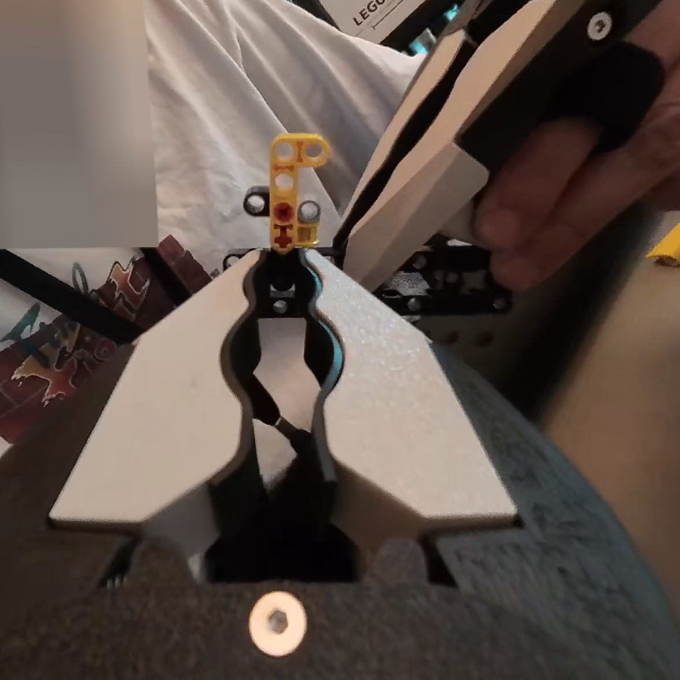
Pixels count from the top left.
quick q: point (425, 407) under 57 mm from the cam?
No.

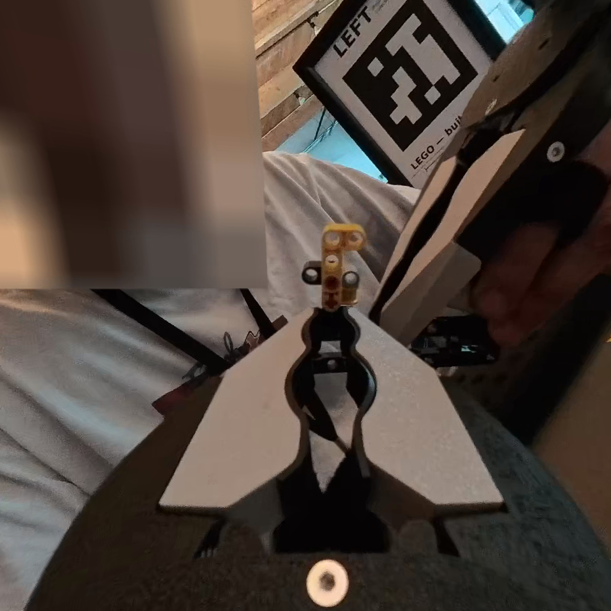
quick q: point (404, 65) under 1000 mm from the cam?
Yes.

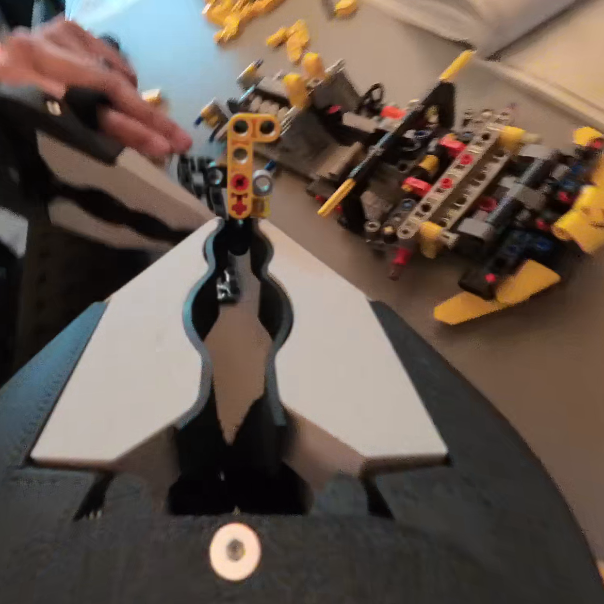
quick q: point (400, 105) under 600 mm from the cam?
Yes.

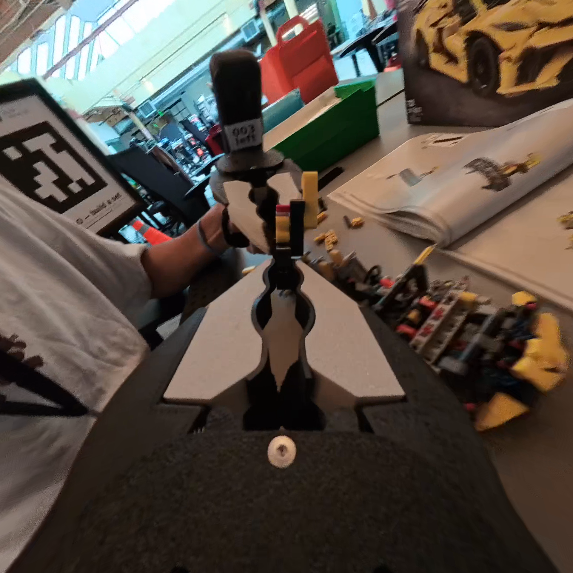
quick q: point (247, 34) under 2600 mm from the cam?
No.

